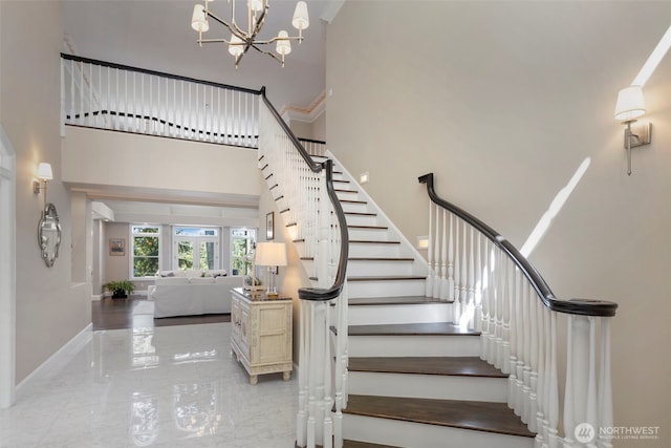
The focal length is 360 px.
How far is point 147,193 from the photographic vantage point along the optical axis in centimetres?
627

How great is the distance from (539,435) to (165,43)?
8269mm

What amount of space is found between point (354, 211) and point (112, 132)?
392cm

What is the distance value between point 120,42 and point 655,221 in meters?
8.48

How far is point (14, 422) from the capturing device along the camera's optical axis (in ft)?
9.97

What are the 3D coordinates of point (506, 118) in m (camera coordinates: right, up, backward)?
(1.38, 0.85, -2.89)

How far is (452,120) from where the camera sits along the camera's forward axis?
3.52 meters

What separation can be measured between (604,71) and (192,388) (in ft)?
14.5

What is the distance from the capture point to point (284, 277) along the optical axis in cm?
461

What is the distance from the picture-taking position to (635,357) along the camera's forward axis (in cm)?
199

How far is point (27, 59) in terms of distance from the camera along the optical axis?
12.6 ft

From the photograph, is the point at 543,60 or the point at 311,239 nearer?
the point at 543,60

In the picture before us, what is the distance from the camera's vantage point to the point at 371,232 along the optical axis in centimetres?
443

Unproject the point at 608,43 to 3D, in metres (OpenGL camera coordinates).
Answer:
(1.66, 1.09, -2.17)

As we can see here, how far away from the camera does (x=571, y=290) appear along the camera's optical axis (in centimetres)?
235

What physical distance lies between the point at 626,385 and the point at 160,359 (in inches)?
195

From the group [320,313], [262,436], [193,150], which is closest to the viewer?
[320,313]

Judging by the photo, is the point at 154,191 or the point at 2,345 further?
the point at 154,191

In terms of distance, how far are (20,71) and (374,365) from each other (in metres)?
4.45

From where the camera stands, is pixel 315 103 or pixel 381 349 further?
pixel 315 103

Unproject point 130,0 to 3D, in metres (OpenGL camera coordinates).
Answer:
(-3.34, 3.64, -5.85)

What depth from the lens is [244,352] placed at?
13.7 feet

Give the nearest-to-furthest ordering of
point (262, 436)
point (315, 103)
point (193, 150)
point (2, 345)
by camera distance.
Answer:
1. point (262, 436)
2. point (2, 345)
3. point (193, 150)
4. point (315, 103)
